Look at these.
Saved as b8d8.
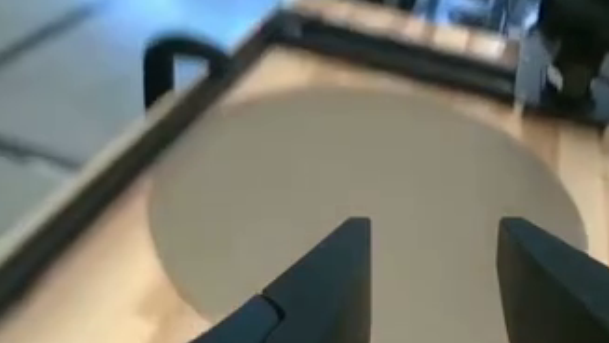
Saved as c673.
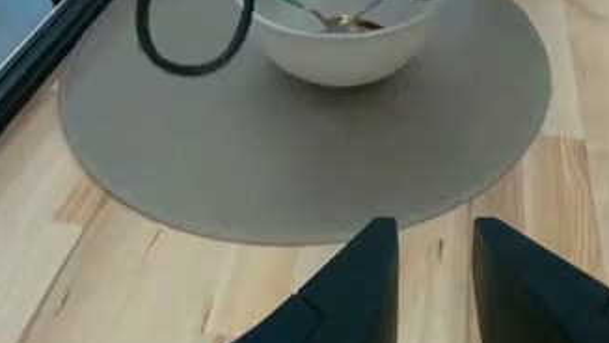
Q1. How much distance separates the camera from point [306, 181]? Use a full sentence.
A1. Seen from the camera, point [306, 181] lies at a depth of 39.0 cm.

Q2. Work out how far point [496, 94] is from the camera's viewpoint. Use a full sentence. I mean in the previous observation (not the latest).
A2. Seen from the camera, point [496, 94] lies at a depth of 68.6 cm.

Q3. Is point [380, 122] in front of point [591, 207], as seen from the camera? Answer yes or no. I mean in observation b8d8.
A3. No

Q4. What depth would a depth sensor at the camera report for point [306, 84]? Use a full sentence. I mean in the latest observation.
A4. The camera is separated from point [306, 84] by 45.5 cm.

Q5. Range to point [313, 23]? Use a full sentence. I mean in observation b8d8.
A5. The camera sees point [313, 23] at a depth of 77.9 cm.

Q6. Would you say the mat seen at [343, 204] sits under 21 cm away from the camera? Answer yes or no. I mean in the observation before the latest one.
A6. No

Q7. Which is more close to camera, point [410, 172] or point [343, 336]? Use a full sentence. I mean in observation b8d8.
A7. Between point [410, 172] and point [343, 336], the lens is nearest to point [343, 336].

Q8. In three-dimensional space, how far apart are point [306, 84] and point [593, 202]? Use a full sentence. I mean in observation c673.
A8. The distance separating point [306, 84] and point [593, 202] is roughly 22.0 cm.

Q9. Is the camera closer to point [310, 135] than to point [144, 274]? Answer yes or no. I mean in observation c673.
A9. No

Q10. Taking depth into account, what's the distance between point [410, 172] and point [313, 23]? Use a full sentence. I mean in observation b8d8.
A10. The estimated distance from point [313, 23] to point [410, 172] is 30.2 cm.

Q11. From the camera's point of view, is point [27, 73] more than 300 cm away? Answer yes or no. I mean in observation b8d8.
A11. No

